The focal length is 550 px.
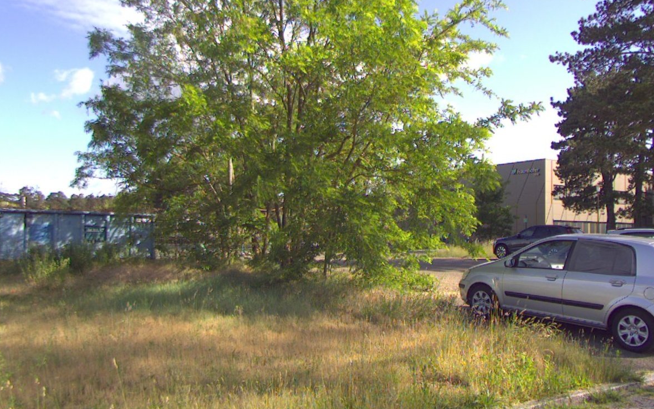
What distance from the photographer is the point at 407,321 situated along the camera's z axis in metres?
8.19

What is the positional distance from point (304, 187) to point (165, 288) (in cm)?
357

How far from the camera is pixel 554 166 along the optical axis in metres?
57.9

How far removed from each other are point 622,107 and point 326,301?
18842 mm

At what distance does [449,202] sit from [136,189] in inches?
312

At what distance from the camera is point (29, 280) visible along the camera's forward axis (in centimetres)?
1123

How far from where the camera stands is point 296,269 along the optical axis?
1058cm

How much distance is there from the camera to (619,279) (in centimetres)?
742

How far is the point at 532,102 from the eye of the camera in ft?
37.5

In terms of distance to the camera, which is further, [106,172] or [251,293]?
[106,172]

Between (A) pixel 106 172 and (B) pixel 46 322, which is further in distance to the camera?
(A) pixel 106 172

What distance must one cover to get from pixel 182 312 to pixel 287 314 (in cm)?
168

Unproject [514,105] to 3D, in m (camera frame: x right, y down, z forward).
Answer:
(3.87, -1.96, 11.34)

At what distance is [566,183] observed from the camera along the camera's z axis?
54.9 metres

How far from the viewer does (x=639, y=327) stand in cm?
717

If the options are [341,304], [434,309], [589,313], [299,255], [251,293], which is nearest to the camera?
[434,309]

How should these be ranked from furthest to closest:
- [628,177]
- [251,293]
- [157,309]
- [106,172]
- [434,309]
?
1. [628,177]
2. [106,172]
3. [251,293]
4. [157,309]
5. [434,309]

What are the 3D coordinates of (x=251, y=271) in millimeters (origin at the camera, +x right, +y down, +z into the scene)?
(-1597, 1365, 11450)

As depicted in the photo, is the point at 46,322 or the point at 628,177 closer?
the point at 46,322

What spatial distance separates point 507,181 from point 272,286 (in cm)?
6232

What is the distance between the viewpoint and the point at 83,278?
12.4 meters

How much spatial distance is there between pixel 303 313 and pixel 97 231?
1056 cm

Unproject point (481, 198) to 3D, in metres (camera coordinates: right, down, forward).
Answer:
(15.44, -0.53, 54.52)
